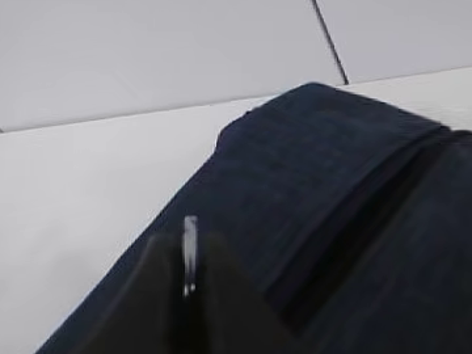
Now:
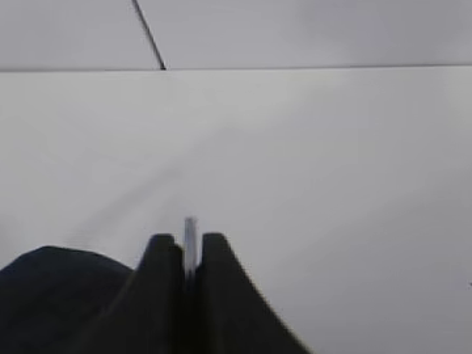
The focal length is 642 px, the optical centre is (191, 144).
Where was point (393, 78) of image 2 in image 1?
out of view
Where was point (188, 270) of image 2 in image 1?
on the gripper
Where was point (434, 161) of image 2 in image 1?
out of view
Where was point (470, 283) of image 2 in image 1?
out of view
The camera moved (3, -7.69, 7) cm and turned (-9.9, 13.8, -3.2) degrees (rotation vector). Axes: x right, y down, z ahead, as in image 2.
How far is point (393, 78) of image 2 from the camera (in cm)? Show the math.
Same point in image 1: out of view, so can't triangulate
Estimated depth ≈ 38.8 cm
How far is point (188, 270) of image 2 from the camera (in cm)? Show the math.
Same point in image 1: it moves with the camera, so can't triangulate
Estimated depth ≈ 10.6 cm
